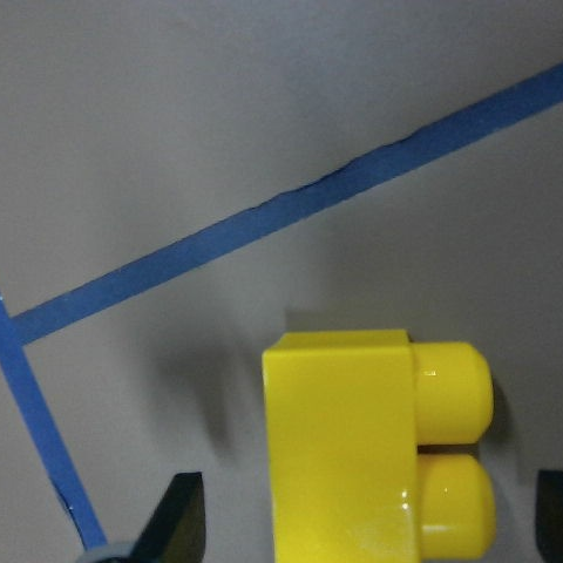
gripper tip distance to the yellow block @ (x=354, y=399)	1.5 in
